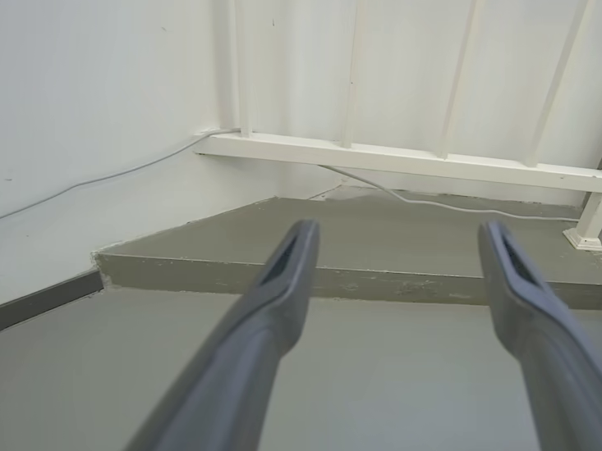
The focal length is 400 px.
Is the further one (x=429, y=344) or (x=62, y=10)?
(x=429, y=344)

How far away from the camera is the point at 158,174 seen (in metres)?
0.77

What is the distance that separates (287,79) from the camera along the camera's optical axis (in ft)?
2.76

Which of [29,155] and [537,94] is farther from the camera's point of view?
[537,94]

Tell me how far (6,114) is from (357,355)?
613 mm

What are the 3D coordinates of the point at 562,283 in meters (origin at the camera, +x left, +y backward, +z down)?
(-0.526, -0.729, 0.120)

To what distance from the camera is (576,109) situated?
91.1 cm

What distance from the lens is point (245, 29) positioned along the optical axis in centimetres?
69.7

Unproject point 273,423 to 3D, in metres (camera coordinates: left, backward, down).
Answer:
(0.037, -0.589, 0.280)

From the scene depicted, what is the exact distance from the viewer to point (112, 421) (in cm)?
59.8

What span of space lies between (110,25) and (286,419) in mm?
616

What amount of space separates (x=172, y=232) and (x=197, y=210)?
0.212 feet

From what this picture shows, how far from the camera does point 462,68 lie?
66.1 cm

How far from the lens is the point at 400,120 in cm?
98.7

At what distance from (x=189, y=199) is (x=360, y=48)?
439 mm

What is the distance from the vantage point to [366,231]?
0.86 meters

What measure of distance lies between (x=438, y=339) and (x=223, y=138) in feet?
1.78

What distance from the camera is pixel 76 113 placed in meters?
0.64

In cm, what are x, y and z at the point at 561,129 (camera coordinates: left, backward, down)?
(-68.3, -94.2, -25.7)

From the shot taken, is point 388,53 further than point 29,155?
Yes

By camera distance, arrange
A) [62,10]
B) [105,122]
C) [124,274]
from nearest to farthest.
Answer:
[62,10]
[105,122]
[124,274]

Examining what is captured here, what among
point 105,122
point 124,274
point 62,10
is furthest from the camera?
point 124,274

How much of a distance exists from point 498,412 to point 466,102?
708 millimetres
